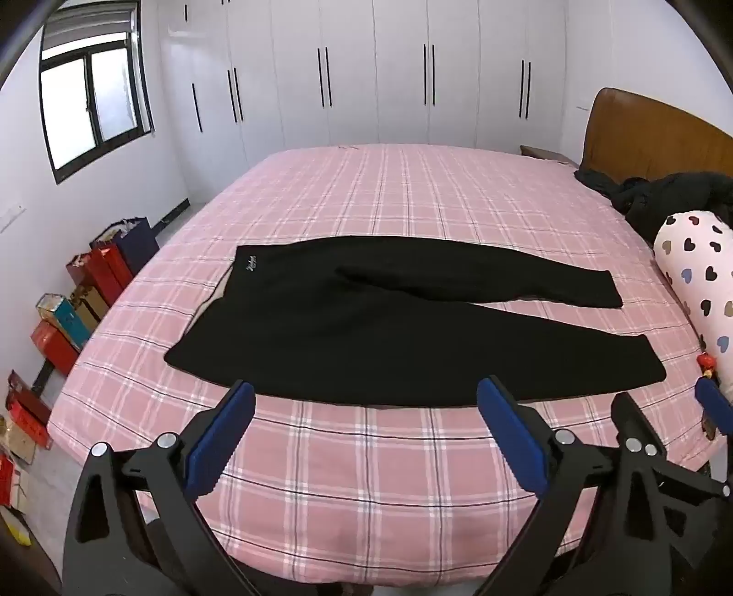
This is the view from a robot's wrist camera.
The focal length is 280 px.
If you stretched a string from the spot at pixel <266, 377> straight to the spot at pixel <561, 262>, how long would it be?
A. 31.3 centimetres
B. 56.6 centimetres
B
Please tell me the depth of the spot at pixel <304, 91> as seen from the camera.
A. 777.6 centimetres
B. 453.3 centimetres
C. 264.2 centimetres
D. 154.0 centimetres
D
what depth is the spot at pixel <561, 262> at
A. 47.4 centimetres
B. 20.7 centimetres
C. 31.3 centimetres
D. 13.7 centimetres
A
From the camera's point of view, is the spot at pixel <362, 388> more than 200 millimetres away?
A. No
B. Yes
B
